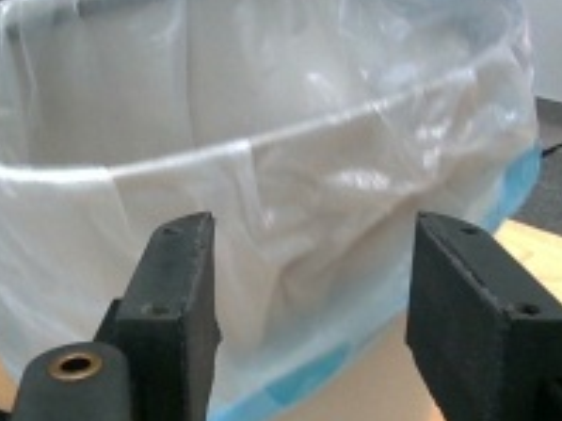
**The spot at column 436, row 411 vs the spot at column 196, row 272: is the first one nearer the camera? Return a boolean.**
False

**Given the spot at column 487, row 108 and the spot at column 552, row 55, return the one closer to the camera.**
The spot at column 487, row 108

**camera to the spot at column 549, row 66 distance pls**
~1740 mm

